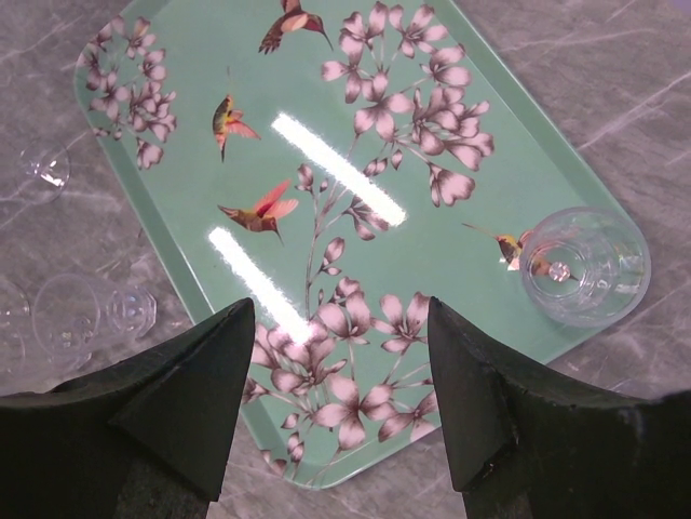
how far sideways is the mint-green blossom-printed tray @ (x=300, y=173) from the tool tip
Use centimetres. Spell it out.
left: four centimetres
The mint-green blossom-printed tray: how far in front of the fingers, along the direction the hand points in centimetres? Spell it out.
nineteen centimetres
